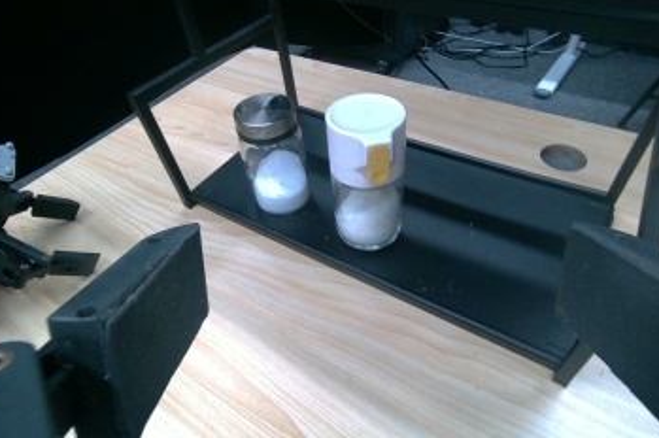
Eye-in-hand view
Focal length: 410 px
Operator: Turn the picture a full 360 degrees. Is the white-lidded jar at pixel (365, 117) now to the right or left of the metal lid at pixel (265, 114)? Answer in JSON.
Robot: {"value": "right"}
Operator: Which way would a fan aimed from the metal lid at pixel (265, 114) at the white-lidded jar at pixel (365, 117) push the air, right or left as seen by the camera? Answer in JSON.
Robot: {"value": "right"}
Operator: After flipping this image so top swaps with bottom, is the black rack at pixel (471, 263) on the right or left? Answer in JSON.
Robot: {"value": "right"}
